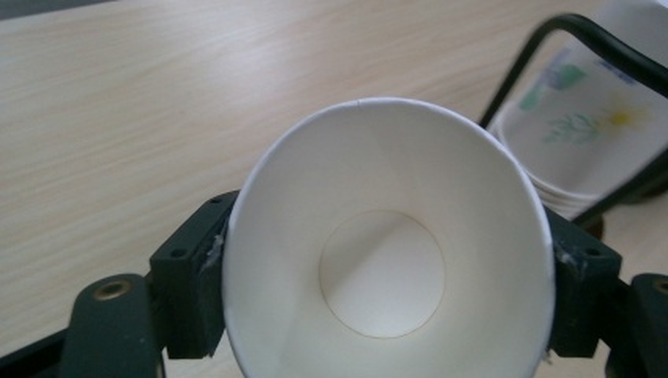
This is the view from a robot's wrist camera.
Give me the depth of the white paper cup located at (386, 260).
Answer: around 11.0 centimeters
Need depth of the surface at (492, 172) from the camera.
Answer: around 7.9 centimeters
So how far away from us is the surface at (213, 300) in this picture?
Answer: around 7.2 centimeters
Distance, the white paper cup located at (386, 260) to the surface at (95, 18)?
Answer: around 33.7 centimeters
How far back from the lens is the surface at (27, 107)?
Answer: around 23.3 centimeters
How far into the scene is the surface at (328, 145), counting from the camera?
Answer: around 8.7 centimeters
